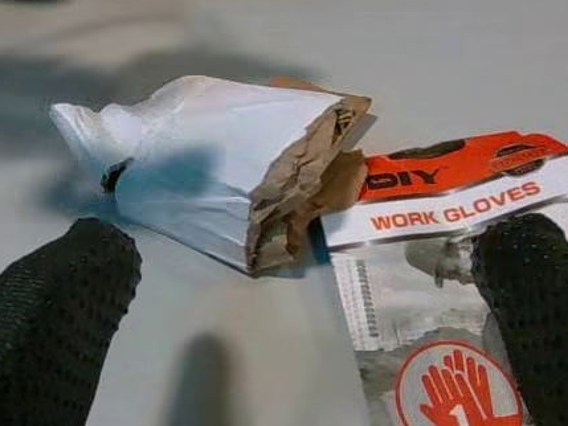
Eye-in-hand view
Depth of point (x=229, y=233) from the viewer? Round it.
6 inches
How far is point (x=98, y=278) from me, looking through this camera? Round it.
3 inches
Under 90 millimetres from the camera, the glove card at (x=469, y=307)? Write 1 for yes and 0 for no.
0
